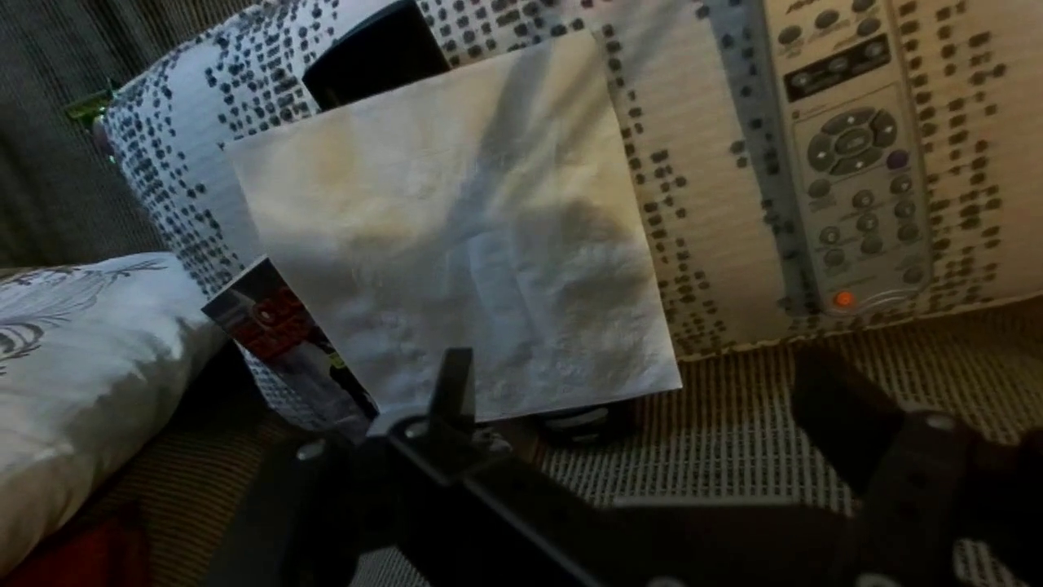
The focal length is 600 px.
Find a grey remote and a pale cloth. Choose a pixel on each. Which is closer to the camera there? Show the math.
Grey remote: pixel (865, 187), depth ≈ 22.5 cm
Pale cloth: pixel (455, 228), depth ≈ 26.3 cm
Comparison: 22.5 < 26.3
Closer: grey remote
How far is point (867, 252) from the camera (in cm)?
23.7
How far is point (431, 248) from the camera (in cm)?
26.9
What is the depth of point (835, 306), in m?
0.25
